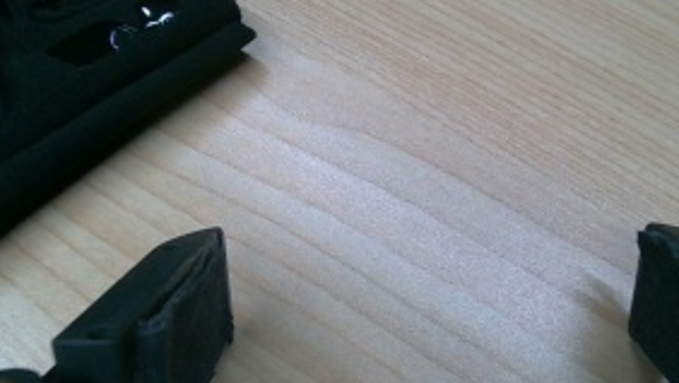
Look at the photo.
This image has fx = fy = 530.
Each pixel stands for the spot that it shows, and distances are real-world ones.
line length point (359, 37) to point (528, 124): 2.0 inches
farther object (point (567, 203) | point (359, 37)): Point (359, 37)
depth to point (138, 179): 4.9 inches
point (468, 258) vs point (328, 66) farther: Point (328, 66)
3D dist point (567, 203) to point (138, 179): 3.8 inches
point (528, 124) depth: 4.9 inches
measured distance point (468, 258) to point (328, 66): 2.5 inches
